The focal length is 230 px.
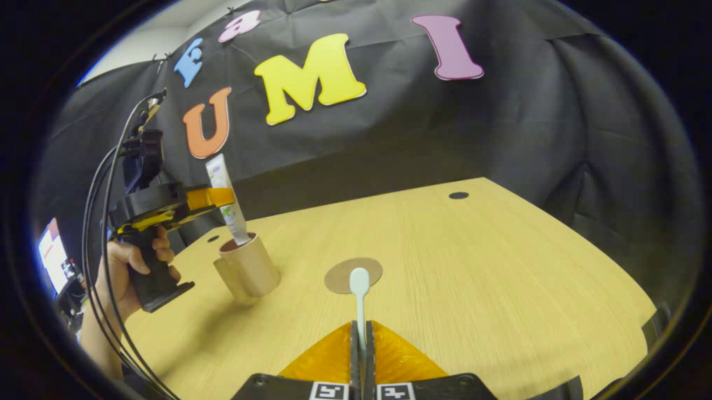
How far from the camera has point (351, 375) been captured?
0.230ft

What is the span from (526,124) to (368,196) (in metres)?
0.584

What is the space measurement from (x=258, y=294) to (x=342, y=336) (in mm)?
245

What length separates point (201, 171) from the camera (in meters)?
0.836

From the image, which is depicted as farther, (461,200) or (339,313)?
(461,200)

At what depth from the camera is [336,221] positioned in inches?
22.24

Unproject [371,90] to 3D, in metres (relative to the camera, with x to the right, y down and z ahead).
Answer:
(0.041, -0.374, 0.599)

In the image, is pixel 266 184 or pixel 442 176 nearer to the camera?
pixel 442 176

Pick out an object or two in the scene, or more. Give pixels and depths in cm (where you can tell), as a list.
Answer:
- screen [52, 252]
- round brown coaster [344, 277]
- wooden desk [476, 280]: 22.9 cm
- handled cup [246, 272]: 28.3 cm

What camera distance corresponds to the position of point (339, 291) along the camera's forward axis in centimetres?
27.6

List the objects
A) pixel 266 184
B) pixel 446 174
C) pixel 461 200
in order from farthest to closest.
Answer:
pixel 266 184 → pixel 446 174 → pixel 461 200

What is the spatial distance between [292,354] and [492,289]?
238mm

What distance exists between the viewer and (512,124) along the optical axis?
0.519 meters

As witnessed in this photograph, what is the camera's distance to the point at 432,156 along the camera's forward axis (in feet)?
2.081

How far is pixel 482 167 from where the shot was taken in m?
0.605

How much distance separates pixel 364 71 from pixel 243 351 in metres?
0.780

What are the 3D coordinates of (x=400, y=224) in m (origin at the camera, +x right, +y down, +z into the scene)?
(0.092, 0.056, 0.455)

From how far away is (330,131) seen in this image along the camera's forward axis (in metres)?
0.667
